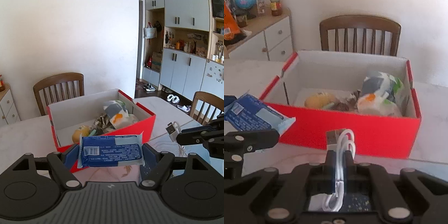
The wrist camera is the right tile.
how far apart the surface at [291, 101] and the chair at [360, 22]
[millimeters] 750
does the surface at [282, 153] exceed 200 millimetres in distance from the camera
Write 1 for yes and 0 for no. 1
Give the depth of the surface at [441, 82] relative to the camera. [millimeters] 1185
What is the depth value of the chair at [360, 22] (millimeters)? 1032
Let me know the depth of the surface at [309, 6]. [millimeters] 1106
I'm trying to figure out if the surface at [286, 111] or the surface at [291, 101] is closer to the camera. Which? surface at [286, 111]
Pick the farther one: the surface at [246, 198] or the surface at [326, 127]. surface at [326, 127]
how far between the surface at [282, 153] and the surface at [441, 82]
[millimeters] 1152
